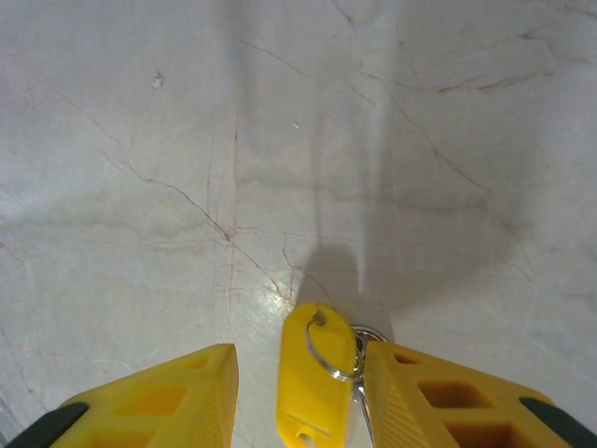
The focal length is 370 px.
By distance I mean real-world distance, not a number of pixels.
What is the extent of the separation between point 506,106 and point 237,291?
86 millimetres

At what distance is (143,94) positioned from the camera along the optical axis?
118mm

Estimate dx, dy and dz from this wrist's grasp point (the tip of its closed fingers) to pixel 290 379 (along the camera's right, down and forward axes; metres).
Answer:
(-0.003, 0.009, 0.012)

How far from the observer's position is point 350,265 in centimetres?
9.8

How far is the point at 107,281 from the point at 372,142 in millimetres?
108

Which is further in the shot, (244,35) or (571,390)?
(244,35)

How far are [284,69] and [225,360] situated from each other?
0.246 feet

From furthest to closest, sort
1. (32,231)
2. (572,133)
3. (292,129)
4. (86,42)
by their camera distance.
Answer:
(32,231), (86,42), (292,129), (572,133)

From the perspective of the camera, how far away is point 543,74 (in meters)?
0.08

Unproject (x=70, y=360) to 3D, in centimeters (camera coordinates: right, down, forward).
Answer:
(-9.3, 5.6, 15.1)

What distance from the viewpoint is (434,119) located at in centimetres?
8.5

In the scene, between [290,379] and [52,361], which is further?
[52,361]

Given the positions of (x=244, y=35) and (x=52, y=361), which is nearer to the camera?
(x=244, y=35)

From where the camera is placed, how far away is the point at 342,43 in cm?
9.1

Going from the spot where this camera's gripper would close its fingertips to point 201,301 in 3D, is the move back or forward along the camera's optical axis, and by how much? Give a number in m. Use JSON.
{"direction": "forward", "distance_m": 0.026}

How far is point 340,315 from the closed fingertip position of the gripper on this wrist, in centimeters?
1.7

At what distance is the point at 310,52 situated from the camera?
9.5cm

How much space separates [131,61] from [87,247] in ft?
0.23

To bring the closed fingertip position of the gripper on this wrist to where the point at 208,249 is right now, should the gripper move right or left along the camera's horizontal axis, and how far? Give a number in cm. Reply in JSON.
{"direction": "left", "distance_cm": 2.8}

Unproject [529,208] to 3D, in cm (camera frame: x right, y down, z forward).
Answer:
(5.1, -0.4, 8.0)

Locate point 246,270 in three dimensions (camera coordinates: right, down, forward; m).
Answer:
(-0.014, 0.014, 0.111)

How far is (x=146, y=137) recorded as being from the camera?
12.0 cm

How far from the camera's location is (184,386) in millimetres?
71

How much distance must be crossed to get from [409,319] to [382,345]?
0.01 meters

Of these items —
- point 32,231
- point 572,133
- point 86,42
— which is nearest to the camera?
point 572,133

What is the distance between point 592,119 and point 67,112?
0.514 feet

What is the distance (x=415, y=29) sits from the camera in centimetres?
8.4
